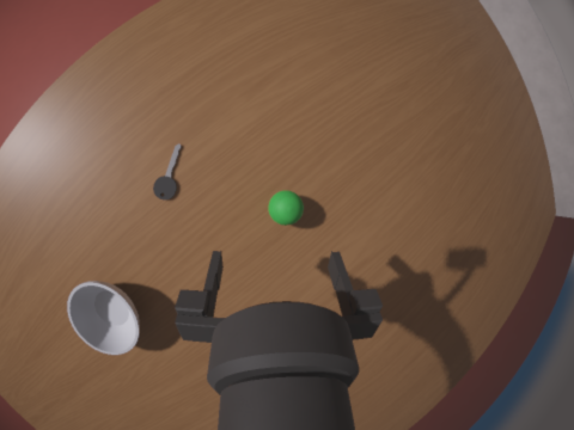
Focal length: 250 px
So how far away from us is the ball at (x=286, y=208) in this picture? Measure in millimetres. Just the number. 222
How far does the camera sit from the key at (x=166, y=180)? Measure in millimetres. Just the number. 220
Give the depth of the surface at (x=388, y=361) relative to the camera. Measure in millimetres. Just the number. 323
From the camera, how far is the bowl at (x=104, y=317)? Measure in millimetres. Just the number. 212
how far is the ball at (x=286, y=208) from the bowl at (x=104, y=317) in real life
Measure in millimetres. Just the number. 236
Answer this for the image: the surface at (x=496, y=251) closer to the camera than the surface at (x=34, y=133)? nope
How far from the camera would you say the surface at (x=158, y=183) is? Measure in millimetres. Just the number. 218
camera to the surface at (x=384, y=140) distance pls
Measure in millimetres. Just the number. 280
